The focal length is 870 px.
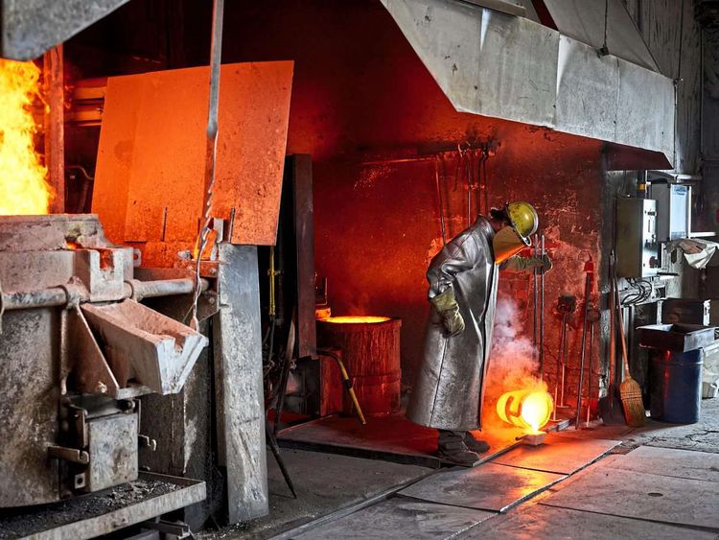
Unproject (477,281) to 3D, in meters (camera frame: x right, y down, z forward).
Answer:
(0.92, 0.09, 6.72)

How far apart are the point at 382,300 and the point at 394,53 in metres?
2.50

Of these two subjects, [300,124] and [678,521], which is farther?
[300,124]

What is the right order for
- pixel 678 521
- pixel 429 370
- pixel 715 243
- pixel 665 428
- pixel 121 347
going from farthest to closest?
pixel 715 243
pixel 665 428
pixel 429 370
pixel 678 521
pixel 121 347

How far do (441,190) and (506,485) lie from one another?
3.34 metres

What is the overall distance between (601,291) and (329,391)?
2690 millimetres

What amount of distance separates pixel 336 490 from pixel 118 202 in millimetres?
2392

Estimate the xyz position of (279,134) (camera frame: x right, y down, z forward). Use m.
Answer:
(-0.44, -0.75, 4.80)

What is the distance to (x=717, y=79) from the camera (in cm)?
1074

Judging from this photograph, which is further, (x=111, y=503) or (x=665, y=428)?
(x=665, y=428)

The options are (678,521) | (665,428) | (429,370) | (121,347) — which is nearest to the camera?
(121,347)

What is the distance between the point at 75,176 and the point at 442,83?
3.00m

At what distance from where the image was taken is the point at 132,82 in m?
5.19

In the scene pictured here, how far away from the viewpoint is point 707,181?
1062 cm

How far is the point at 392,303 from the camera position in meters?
8.92

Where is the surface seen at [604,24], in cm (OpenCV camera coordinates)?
(210, -211, 743)

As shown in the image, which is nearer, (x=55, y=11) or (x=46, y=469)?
(x=55, y=11)

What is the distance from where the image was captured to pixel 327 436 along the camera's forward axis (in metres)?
7.22

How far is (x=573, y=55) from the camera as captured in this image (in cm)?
660

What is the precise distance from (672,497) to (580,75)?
3.18 meters

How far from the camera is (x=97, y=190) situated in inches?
202

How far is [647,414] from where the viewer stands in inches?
335

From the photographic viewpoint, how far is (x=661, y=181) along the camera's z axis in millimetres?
8789
